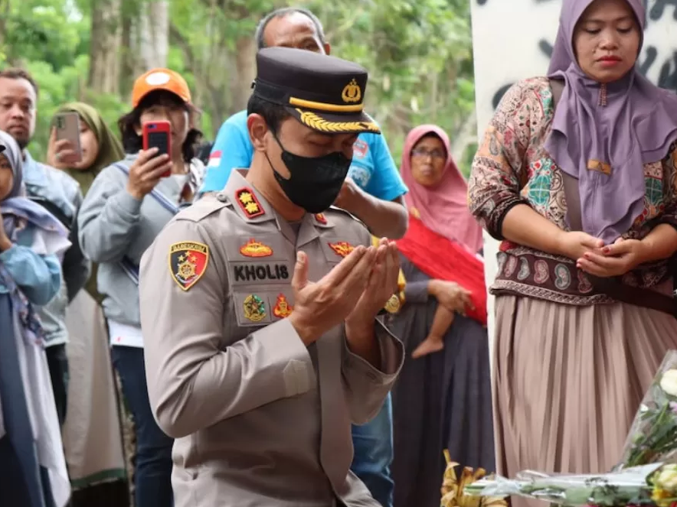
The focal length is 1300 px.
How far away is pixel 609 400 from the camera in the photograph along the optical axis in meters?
4.06

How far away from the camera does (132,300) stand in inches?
214

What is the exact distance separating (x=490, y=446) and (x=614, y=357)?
2635 mm

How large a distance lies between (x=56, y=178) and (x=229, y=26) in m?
8.16

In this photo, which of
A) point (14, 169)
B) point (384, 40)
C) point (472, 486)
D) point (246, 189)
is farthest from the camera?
point (384, 40)

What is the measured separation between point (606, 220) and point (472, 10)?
1.66 meters

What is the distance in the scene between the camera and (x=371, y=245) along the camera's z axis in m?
3.18

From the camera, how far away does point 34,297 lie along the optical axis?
17.7ft

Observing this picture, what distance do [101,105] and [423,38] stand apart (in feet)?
11.4

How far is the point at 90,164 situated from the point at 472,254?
2170 millimetres

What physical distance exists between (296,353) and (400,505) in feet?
13.2

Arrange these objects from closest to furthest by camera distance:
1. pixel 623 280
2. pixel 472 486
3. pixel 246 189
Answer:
pixel 472 486 → pixel 246 189 → pixel 623 280

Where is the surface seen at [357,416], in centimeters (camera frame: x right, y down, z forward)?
(5, 39, 314)

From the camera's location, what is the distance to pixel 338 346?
121 inches

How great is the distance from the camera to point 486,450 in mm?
6634

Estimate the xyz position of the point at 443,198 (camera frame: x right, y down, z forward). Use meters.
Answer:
(0.59, -0.31, 7.30)

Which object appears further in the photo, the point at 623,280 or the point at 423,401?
the point at 423,401

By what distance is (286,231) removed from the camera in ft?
10.2

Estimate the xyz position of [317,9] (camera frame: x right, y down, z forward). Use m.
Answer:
(-0.22, -2.58, 13.68)

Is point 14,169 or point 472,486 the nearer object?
point 472,486

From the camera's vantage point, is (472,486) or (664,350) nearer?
(472,486)

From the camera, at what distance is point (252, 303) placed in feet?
9.69

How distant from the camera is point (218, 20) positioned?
14325mm
